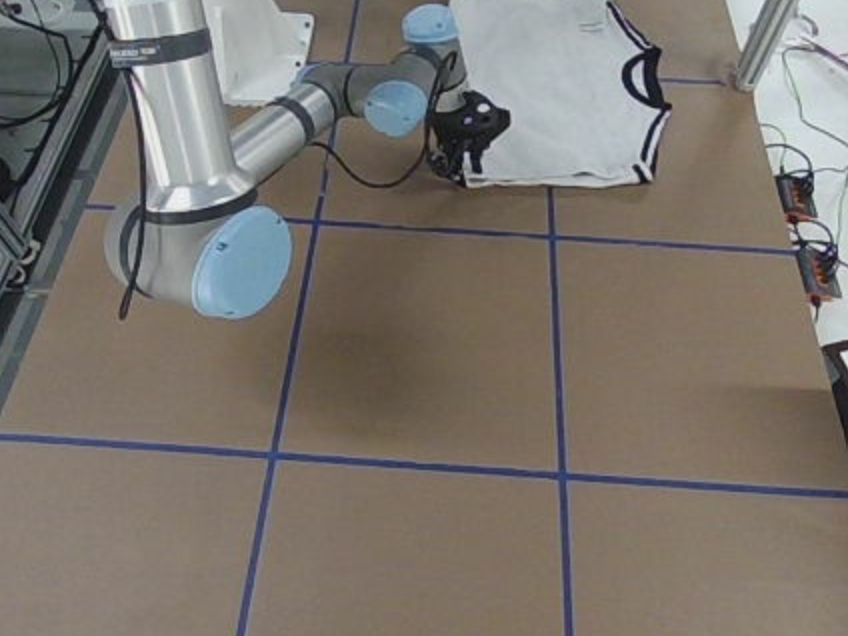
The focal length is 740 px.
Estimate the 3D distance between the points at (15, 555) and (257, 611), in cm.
32.5
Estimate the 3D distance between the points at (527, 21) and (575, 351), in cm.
75.5
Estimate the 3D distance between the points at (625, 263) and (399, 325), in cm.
38.7
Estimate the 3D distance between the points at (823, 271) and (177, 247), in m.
1.09
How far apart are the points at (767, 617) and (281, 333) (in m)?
0.75
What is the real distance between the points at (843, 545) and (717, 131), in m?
0.74
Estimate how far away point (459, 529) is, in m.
0.97
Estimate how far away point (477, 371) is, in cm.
109.5
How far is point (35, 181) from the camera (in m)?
2.23
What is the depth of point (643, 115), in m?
1.40
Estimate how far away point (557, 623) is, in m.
0.91
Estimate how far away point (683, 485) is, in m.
1.00
